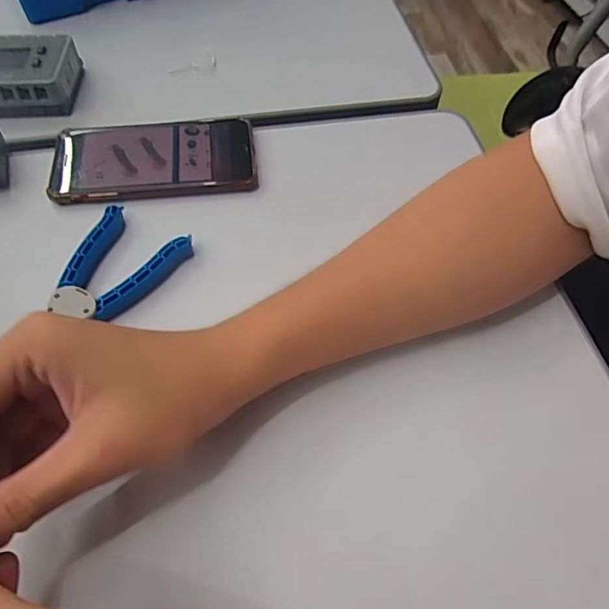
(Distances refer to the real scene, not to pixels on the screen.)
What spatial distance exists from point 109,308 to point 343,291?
15.2 centimetres

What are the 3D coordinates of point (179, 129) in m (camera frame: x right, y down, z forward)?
(-0.104, -0.144, 0.396)

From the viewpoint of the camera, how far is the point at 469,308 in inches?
11.29

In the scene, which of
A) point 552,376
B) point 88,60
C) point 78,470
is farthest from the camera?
point 88,60

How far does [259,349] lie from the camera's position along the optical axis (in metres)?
0.24

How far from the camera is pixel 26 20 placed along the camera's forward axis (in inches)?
19.42

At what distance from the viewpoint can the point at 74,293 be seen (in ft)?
0.98

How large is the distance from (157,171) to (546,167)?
271 millimetres

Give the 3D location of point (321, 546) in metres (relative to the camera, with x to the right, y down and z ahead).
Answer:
(0.009, 0.130, 0.250)

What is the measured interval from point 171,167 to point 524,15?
5.996ft

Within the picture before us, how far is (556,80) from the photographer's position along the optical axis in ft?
2.71

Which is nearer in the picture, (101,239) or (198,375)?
(198,375)

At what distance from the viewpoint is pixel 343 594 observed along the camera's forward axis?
235 mm

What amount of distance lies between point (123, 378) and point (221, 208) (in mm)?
193

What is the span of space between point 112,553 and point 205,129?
0.32 m

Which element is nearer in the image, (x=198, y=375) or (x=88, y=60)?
(x=198, y=375)

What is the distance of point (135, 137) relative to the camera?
390 mm

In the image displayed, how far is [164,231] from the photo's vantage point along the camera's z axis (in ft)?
1.17

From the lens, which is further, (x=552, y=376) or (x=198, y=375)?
(x=552, y=376)

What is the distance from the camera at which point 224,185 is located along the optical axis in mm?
368

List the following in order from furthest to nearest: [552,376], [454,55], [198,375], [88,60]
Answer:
[454,55] → [88,60] → [552,376] → [198,375]

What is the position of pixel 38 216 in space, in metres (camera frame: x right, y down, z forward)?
(-0.202, -0.067, 0.355)

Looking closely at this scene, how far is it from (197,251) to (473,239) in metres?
0.19
